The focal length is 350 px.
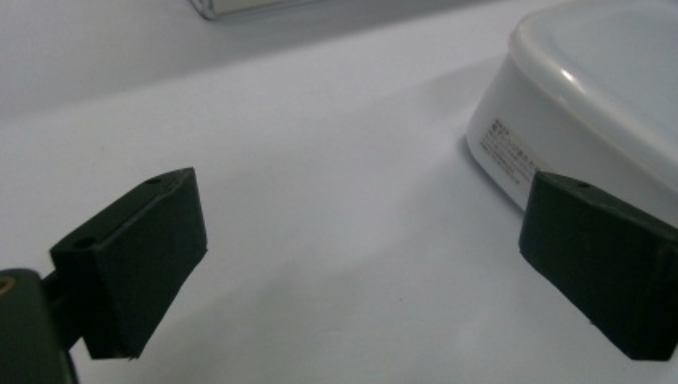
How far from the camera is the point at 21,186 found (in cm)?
13.6

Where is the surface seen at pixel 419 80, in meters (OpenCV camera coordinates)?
(0.049, -0.068, 0.212)

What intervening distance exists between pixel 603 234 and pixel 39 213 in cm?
18.0

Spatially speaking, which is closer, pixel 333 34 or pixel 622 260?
pixel 622 260

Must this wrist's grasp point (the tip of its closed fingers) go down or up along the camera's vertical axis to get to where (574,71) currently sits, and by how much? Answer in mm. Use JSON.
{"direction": "up", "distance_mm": 47}

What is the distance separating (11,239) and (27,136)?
51 millimetres

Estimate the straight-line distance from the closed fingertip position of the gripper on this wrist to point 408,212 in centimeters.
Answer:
4.9

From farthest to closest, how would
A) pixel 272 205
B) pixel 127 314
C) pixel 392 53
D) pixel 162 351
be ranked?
pixel 392 53, pixel 272 205, pixel 162 351, pixel 127 314

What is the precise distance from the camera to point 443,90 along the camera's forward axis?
210mm

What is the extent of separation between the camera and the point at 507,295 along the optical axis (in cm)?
14.0

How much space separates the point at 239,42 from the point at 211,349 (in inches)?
6.75

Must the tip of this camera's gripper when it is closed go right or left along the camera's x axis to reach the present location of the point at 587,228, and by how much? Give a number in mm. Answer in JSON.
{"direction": "right", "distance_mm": 46}

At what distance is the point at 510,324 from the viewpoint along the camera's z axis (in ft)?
0.43

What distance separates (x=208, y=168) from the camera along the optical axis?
15.3 centimetres

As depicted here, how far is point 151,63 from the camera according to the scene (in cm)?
18.7

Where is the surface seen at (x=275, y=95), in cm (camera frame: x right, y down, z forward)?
(-3.4, -5.2, 18.6)

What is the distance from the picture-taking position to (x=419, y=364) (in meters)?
0.12

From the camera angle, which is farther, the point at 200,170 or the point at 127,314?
the point at 200,170

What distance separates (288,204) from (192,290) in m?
0.05

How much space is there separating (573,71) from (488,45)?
0.437ft

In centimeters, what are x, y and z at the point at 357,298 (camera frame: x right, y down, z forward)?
(0.7, 4.0, 13.0)

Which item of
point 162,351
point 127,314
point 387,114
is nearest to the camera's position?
point 127,314

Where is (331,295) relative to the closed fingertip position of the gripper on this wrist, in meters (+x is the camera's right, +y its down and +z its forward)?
(-0.013, 0.036, 0.017)

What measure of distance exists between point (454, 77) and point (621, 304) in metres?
0.18

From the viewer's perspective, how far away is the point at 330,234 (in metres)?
0.14

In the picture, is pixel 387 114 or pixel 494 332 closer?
pixel 494 332

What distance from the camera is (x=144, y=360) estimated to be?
109mm
